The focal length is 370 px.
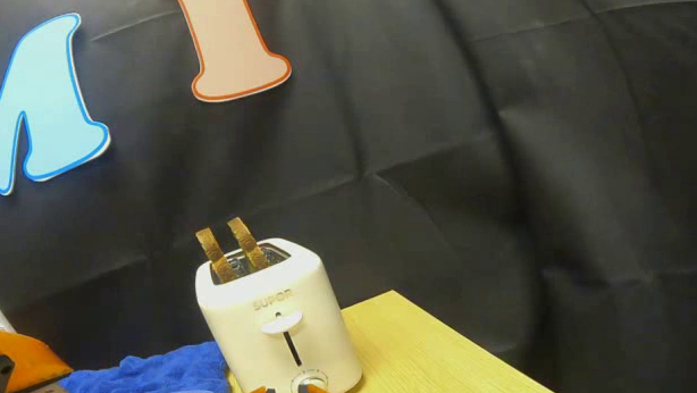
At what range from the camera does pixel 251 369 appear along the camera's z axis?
276 millimetres

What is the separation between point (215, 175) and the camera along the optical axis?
1.650 ft

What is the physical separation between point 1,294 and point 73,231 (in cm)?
17.9

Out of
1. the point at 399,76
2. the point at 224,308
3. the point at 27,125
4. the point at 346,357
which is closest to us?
the point at 224,308

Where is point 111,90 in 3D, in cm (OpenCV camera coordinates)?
(-31.6, -18.8, 43.2)

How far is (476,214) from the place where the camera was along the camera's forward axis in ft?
1.813

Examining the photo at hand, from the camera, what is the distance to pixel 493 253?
0.547 m

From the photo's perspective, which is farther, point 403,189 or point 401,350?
point 403,189

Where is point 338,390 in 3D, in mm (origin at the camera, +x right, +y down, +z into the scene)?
(-2, 197, 300)

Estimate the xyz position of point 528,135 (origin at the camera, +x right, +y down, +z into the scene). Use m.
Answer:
(0.244, -0.101, 0.459)

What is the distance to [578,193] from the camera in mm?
409

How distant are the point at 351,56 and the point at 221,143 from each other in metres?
0.269

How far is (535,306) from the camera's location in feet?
1.651

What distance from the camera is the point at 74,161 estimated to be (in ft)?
1.324

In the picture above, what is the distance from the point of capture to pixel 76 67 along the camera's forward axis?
410mm

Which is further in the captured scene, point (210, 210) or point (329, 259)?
point (329, 259)

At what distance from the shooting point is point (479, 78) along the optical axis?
500 mm

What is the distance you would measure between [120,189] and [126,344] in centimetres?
26.3

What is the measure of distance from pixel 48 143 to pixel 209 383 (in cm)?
42.2

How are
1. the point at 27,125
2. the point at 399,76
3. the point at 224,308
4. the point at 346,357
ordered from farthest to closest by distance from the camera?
the point at 399,76 → the point at 27,125 → the point at 346,357 → the point at 224,308

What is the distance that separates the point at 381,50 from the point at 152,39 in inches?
13.89

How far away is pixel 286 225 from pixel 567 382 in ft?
1.690

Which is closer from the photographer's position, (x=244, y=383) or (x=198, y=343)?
(x=244, y=383)
